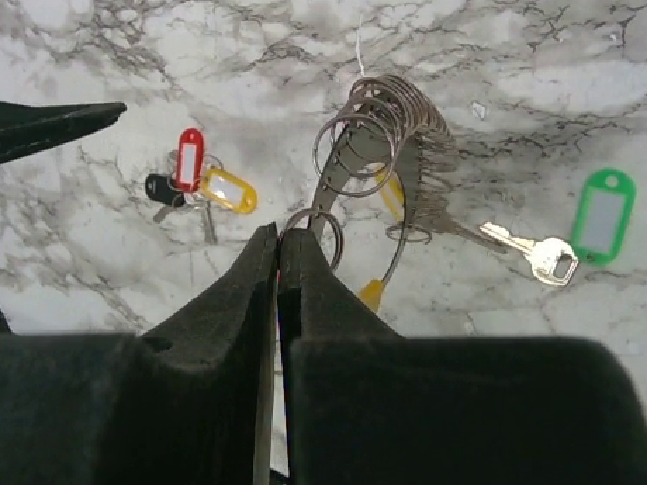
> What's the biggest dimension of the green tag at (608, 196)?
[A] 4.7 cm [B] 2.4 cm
A
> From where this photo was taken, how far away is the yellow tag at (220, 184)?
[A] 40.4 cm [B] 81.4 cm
A
